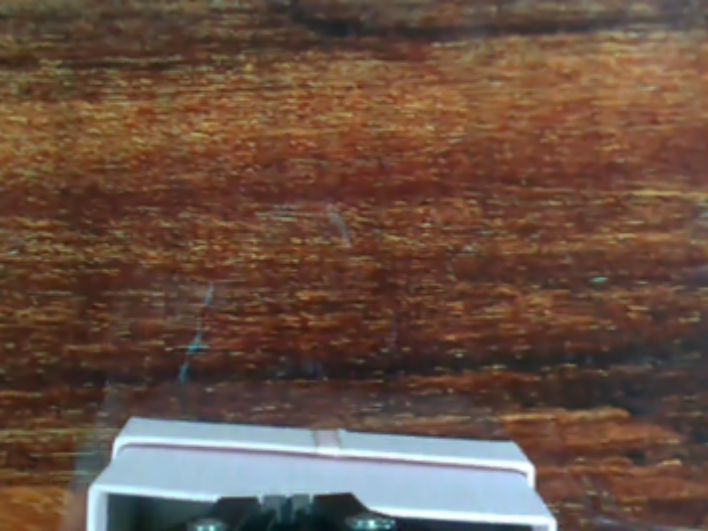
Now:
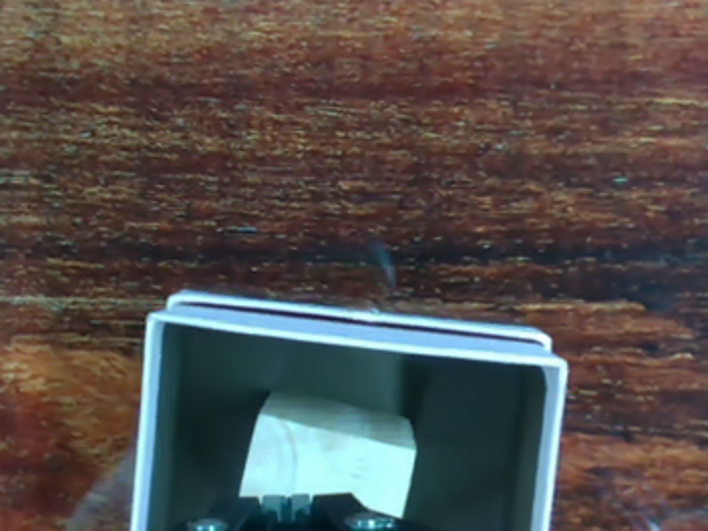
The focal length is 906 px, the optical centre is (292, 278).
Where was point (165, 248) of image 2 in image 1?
[110, 371]
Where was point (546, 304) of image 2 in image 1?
[525, 414]
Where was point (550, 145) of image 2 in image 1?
[523, 245]
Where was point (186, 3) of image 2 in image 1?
[117, 103]
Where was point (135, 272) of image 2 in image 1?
[77, 399]
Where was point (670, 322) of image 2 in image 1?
[657, 428]
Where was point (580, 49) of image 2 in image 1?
[551, 141]
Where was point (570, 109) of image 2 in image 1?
[542, 206]
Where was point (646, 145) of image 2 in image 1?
[626, 242]
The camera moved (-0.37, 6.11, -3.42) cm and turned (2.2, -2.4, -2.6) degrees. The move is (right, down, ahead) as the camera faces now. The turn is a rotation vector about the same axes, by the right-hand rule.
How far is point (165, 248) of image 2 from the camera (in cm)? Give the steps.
Same point in image 1: (110, 371)
Lens distortion: small
Without the rotation = (110, 371) rotated by (-2.2, 2.4, 2.6) degrees = (144, 398)
Shift in y = 398 − 248 = 150 px
Pixels from centre = 398 − 278 = 120 px
Depth = (focal length × move down − pixels from centre × move ahead) ÷ shift = (906 × 6.11 − 120 × (-3.42)) ÷ 150 = (5535.66 − (-410.4)) ÷ 150 = 5946.06 ÷ 150 = 39.6 cm
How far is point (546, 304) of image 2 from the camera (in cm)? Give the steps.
Same point in image 1: (525, 414)
Lens distortion: small
Without the rotation = (525, 414) rotated by (-2.2, 2.4, 2.6) degrees = (560, 463)
Shift in y = 463 − 304 = 159 px
Pixels from centre = 463 − 278 = 185 px
Depth = (focal length × move down − pixels from centre × move ahead) ÷ shift = (906 × 6.11 − 185 × (-3.42)) ÷ 159 = (5535.66 − (-632.7)) ÷ 159 = 6168.36 ÷ 159 = 38.8 cm
